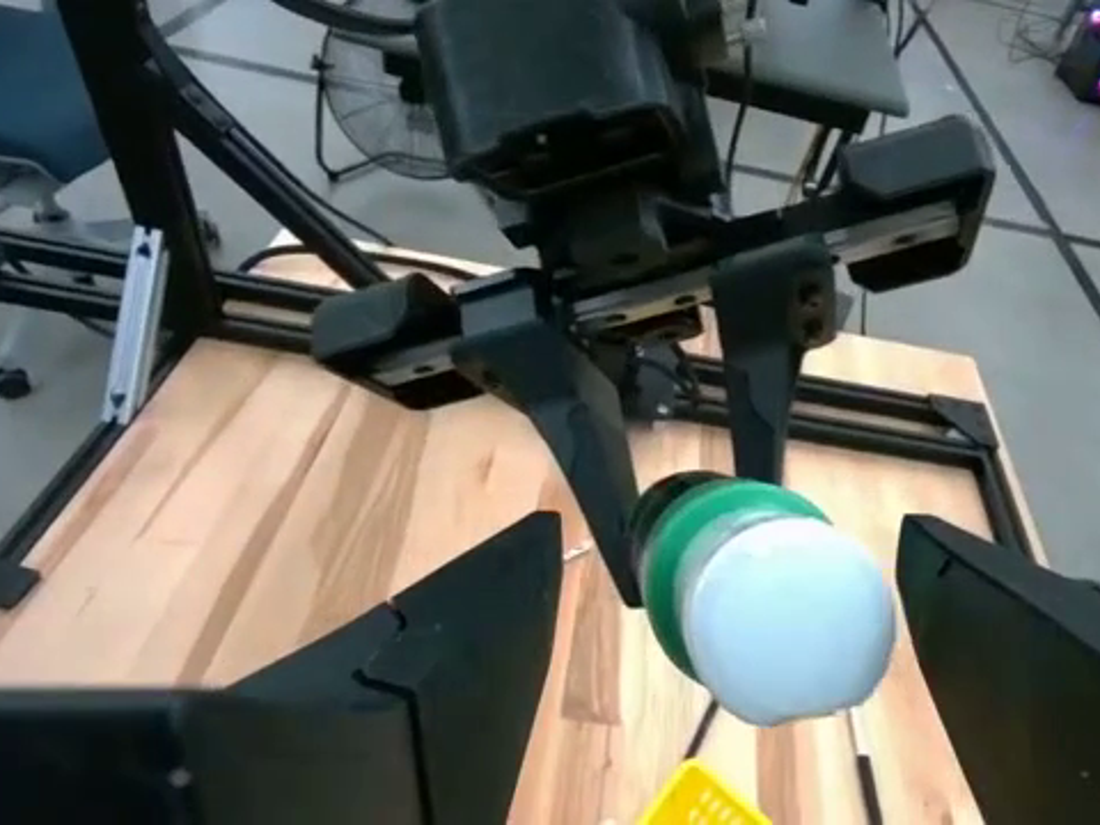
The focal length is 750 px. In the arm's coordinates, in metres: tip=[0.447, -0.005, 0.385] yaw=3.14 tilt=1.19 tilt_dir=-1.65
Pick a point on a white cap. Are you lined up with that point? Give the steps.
White cap: pixel (789, 606)
Going straight down, the gripper lands at: (734, 541)
Offset right in the picture: about 0.005 m
Offset up in the picture: about -0.014 m
Picture right, in the arm's axes = (cos(yaw), sin(yaw)) = (cos(3.14), sin(3.14)) = (-1.000, 0.002)
Picture up, in the arm's axes = (-sin(yaw), cos(yaw)) = (-0.002, -1.000)
Move = offset right * picture right + offset up * picture up = 0.005 * (-1.000, 0.002) + (-0.014) * (-0.002, -1.000) = (-0.005, 0.014) m
Target = tip + move = (0.447, -0.005) + (-0.005, 0.014) = (0.442, 0.009) m
Length of the move = sqrt((-0.005)^2 + 0.014^2) = 0.015 m
Lined up (within 0.02 m)? 0.015 < 0.02, so yes
